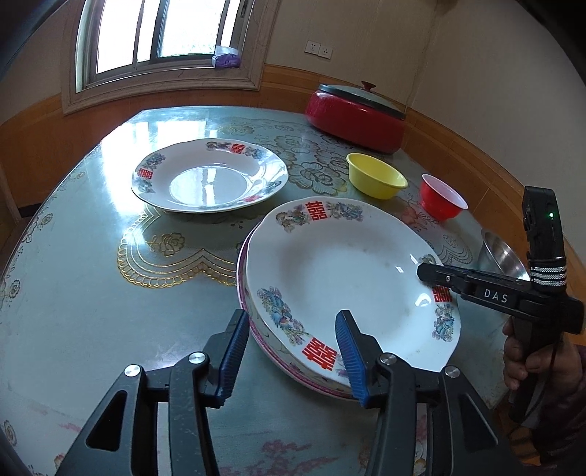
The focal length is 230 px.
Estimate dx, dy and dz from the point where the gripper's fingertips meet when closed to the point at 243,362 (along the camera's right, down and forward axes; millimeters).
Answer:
(-34, 42, 17)

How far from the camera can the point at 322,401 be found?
0.139m

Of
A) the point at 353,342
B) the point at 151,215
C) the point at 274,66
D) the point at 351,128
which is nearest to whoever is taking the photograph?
the point at 353,342

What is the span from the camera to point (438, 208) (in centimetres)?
35.9

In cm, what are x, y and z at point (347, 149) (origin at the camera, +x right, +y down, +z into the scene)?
(14.5, -27.8, 52.5)

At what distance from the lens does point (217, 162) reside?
0.993 feet

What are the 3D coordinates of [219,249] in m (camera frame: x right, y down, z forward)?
(-0.071, -0.007, 0.214)

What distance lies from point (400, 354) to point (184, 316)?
0.171 metres

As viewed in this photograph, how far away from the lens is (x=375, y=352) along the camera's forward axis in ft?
0.269

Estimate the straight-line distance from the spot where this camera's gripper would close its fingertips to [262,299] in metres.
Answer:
0.022

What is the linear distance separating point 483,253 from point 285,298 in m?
0.351

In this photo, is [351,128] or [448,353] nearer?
[448,353]

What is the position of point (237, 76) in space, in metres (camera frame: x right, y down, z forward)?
(-0.311, -1.050, 0.974)

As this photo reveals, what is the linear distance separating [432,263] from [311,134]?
19.49 inches

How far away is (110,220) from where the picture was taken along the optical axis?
0.205m

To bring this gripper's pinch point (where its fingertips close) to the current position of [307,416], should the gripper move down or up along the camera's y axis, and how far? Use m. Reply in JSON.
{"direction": "down", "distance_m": 0.078}

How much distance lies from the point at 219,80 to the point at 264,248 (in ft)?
4.388

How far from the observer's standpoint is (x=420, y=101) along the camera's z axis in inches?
44.98

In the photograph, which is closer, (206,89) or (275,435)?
(275,435)

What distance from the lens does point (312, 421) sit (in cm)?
12.7

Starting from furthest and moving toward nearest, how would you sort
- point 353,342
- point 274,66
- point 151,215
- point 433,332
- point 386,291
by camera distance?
point 274,66
point 151,215
point 386,291
point 433,332
point 353,342

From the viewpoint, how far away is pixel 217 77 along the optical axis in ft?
3.112

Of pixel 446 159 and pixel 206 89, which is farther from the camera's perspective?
pixel 446 159

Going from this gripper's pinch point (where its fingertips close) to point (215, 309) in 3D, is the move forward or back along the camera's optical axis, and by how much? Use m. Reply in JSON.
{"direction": "forward", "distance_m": 0.041}

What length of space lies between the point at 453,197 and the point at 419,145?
1.234 meters

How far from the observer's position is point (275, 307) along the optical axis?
0.141 metres

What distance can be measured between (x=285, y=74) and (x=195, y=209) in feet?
4.352
